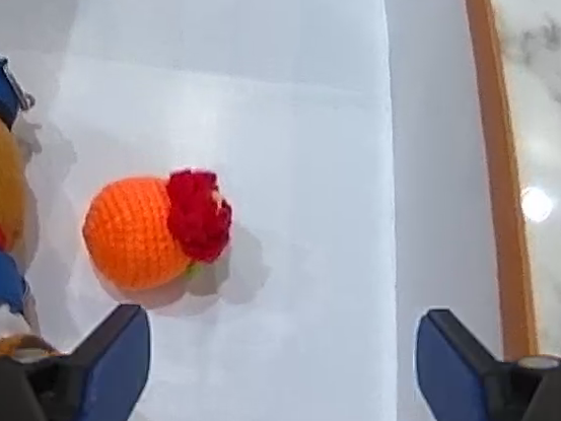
In reality, the crocheted orange ball is 53 mm wide.
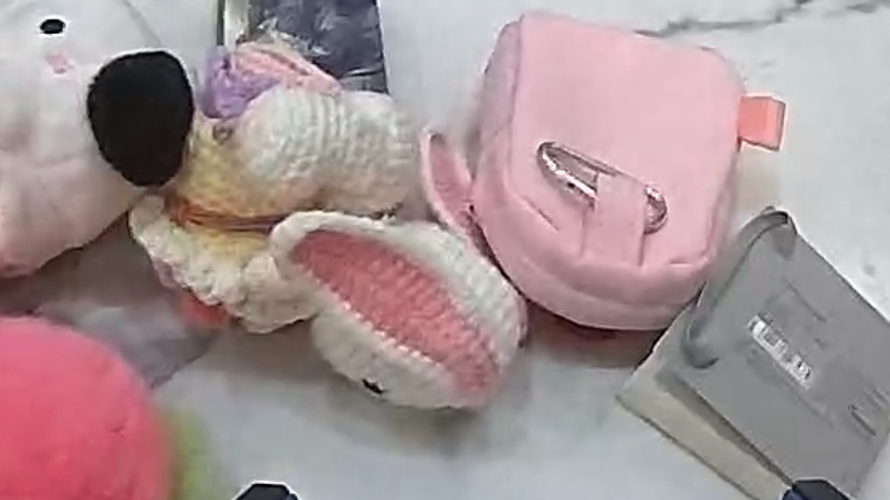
In reality, the pink pouch at column 608, row 132 is 84 mm wide.
